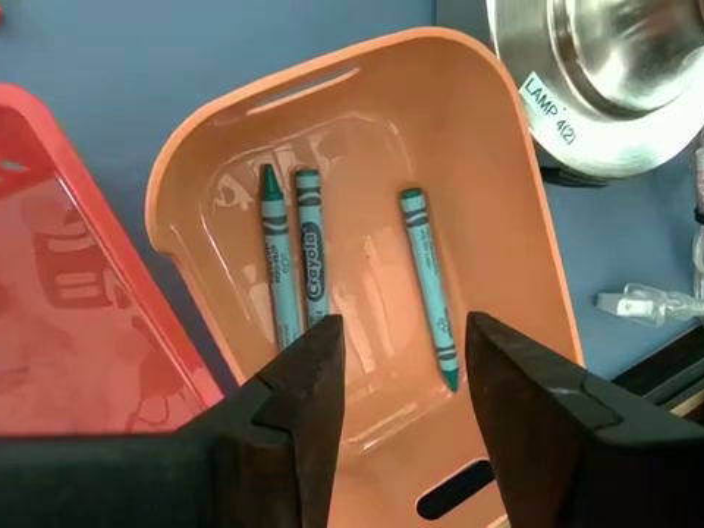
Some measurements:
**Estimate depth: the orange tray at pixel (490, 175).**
15.4 centimetres

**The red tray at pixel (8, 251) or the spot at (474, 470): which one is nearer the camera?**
The red tray at pixel (8, 251)

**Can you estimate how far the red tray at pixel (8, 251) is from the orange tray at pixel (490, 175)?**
15.2 centimetres

